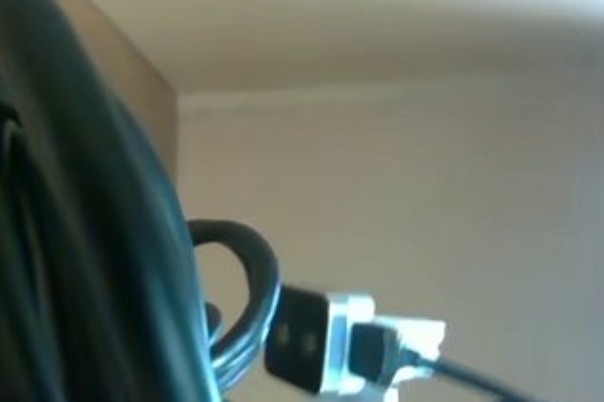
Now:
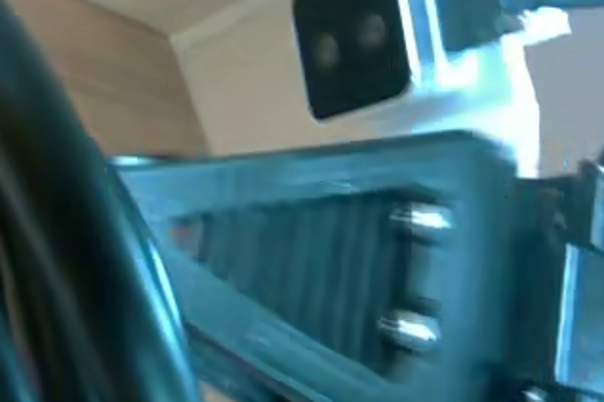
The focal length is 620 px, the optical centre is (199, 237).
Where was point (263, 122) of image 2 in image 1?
[230, 201]
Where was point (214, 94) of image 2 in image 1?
[197, 159]
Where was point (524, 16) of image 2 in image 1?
moved
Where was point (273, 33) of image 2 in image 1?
[267, 130]
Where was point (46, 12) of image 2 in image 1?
[92, 38]
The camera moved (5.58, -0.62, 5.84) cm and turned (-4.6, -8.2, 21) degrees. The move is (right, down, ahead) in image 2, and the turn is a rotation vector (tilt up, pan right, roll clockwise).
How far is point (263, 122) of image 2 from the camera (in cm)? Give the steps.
Same point in image 1: (230, 201)
Lens distortion: small
Without the rotation = (230, 201) rotated by (4.6, 8.2, -21) degrees = (294, 125)
Parallax in x = 294 - 263 = 31 px
Pixels from centre = 294 - 199 = 95 px
Depth = (focal length × move right - pixels from centre × move ahead) / parallax = (620 × 5.58 - 95 × 5.84) / 31 = (3459.6 - 554.8) / 31 = 2904.8 / 31 = 93.7 cm
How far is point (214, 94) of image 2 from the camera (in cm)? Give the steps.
Same point in image 1: (197, 159)
Lens distortion: small
Without the rotation = (197, 159) rotated by (4.6, 8.2, -21) degrees = (247, 98)
Parallax in x = 247 - 214 = 33 px
Pixels from centre = 247 - 199 = 48 px
Depth = (focal length × move right - pixels from centre × move ahead) / parallax = (620 × 5.58 - 48 × 5.84) / 33 = (3459.6 - 280.32) / 33 = 3179.28 / 33 = 96.3 cm
